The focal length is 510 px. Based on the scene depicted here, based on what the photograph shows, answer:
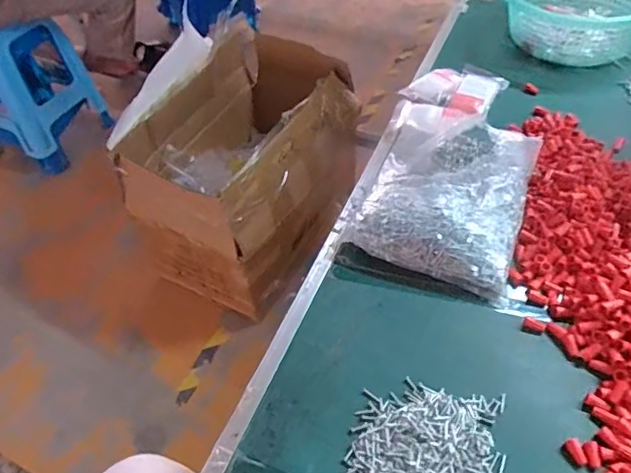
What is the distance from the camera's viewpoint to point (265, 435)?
0.51 meters

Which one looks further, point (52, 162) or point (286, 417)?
point (52, 162)

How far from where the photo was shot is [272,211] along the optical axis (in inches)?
48.70

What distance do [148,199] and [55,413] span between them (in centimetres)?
59.7

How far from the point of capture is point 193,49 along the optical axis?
1373mm

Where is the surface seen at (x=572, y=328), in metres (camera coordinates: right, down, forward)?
(0.275, 0.099, 0.546)

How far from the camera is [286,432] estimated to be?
50.7 cm

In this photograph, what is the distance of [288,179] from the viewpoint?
4.175 ft

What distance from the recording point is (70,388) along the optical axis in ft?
4.43

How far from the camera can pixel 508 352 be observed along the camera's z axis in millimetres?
542

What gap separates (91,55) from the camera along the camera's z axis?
203.8cm

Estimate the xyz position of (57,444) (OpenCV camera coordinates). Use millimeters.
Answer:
(-639, 515, 1261)

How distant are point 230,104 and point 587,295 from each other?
1314 millimetres

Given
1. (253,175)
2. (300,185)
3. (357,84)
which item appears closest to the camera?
(253,175)

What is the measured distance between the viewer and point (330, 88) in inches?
55.18

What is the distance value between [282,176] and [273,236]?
0.15 m

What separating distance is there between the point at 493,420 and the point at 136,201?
1.09 meters

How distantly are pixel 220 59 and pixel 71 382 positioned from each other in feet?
3.26

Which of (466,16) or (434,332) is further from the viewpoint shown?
(466,16)

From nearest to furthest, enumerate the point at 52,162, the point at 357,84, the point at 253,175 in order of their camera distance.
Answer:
the point at 253,175 → the point at 52,162 → the point at 357,84

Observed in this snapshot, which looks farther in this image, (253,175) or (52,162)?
(52,162)

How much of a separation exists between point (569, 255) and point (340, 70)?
3.390 ft

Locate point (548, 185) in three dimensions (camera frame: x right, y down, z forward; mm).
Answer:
(303, -67, 661)
